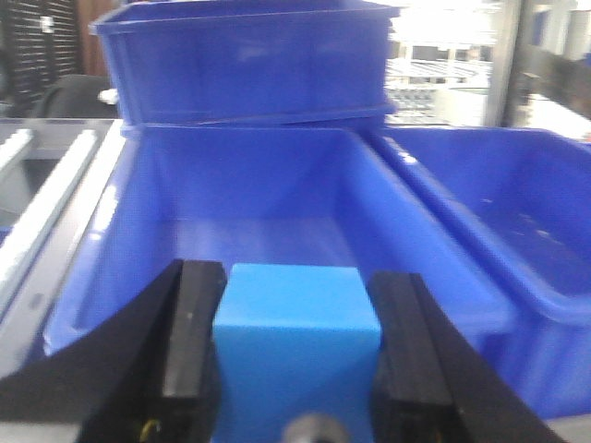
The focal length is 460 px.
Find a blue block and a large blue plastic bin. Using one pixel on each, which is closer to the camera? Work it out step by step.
Blue block: pixel (298, 332), depth: about 9.1 cm
Large blue plastic bin: pixel (280, 196), depth: about 78.0 cm
Compare the depths: 9.1 < 78.0
Closer: blue block
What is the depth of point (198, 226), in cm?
76.2
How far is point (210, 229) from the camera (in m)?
0.754
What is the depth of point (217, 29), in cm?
67.0
